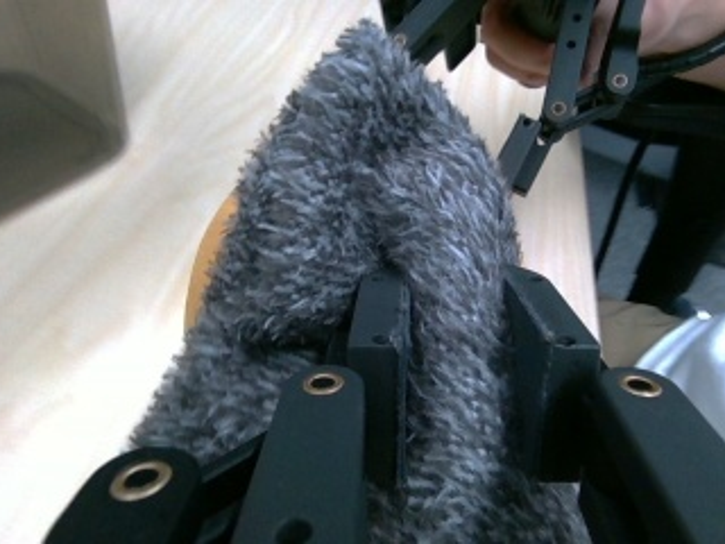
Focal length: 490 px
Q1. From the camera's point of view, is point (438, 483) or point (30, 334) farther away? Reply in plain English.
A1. Point (30, 334) sits farther back.

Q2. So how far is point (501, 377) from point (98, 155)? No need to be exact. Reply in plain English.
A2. About 293 mm apart.

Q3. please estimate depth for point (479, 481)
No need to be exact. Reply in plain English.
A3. The camera is 80 mm from point (479, 481).

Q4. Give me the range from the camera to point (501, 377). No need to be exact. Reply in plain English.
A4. Roughly 87 mm.

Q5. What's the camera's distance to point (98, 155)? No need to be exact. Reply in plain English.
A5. The camera is 302 mm from point (98, 155).

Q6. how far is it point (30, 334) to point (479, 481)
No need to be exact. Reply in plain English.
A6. roughly 225 mm

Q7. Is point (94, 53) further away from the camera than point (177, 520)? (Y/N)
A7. Y

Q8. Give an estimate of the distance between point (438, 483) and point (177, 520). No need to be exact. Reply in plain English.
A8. It comes to 42 mm.

